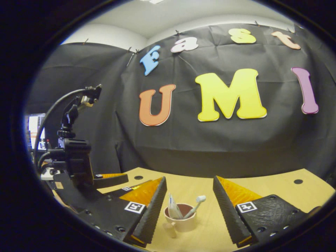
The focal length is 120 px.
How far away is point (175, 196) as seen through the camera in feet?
1.248

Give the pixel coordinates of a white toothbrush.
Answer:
(197, 203)

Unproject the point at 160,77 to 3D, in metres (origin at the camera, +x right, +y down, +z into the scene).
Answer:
(-0.067, -0.409, 0.776)

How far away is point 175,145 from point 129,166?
504 millimetres

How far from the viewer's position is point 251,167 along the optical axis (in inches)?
15.34

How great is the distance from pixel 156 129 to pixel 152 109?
0.170 meters

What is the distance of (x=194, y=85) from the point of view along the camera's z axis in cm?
60.4

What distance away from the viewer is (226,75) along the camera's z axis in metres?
0.493

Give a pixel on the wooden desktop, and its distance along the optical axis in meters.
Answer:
(267, 189), 0.248 meters

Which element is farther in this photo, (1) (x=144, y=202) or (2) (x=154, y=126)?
(2) (x=154, y=126)

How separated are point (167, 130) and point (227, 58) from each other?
2.083 ft

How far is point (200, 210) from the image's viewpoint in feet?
0.860

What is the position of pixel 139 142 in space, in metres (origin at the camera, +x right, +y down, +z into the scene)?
(-0.204, 0.131, 0.775)

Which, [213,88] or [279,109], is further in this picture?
[213,88]

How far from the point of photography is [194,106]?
1.916 feet

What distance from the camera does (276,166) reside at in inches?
12.24

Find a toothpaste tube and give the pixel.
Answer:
(173, 210)

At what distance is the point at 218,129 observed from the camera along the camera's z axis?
0.494m

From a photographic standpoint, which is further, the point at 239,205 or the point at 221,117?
the point at 221,117

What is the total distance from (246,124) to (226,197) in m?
0.469
